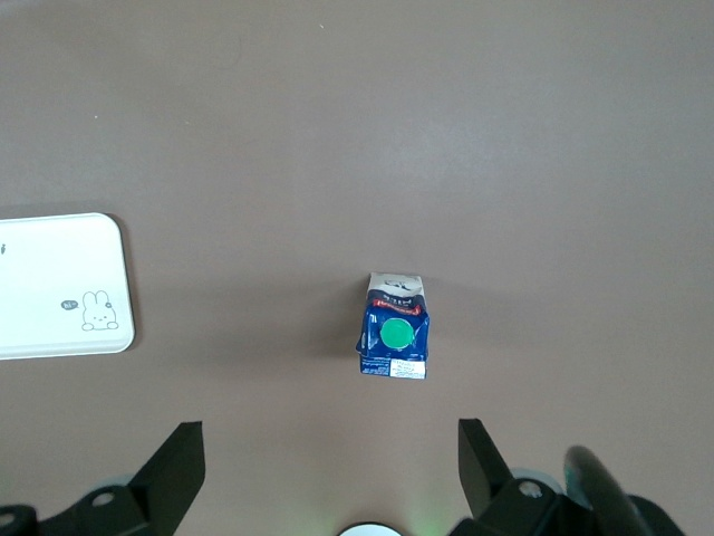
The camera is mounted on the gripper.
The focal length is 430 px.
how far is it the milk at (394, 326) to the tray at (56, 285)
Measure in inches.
About 22.0 inches.

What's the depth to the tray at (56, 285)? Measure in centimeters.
About 67.2 centimeters.

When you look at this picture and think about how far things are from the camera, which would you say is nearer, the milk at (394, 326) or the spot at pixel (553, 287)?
The milk at (394, 326).

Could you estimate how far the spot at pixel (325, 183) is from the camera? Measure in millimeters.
About 640 millimeters.

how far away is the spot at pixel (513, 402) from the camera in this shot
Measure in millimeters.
About 678 millimeters.

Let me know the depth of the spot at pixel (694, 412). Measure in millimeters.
About 671 millimeters.

